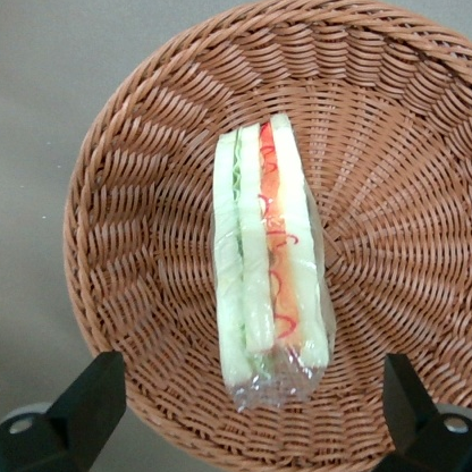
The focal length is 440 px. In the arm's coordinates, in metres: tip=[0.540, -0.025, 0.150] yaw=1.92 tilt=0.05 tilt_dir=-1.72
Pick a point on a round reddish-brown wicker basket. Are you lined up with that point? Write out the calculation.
Round reddish-brown wicker basket: pixel (435, 170)
Spot straight below the gripper: (264, 333)
Gap right in the image ≈ 0.100 m
Gap up in the image ≈ 0.065 m
Image right, in the arm's axes = (cos(yaw), sin(yaw)) = (cos(1.92), sin(1.92)) = (-0.342, 0.940)
Image up, in the arm's axes = (-sin(yaw), cos(yaw)) = (-0.940, -0.342)
Move = gap right × image right + gap up × image up = 0.100 × (-0.342, 0.940) + 0.065 × (-0.940, -0.342) = (-0.095, 0.072) m
Goal = tip + move = (0.540, -0.025) + (-0.095, 0.072) = (0.445, 0.047) m
Length of the move = √((-0.095)² + 0.072²) = 0.119 m
Lined up (within 0.02 m)? 0.119 ≥ 0.02, so no
